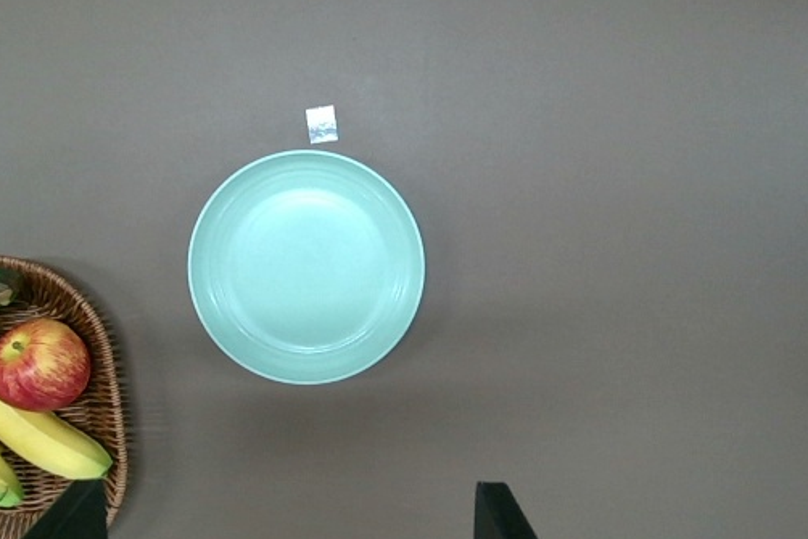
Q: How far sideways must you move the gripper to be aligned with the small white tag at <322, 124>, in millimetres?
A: Right 2 mm
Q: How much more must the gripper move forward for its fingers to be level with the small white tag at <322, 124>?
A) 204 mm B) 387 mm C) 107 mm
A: B)
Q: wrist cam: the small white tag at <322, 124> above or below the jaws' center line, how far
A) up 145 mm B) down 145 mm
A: A)
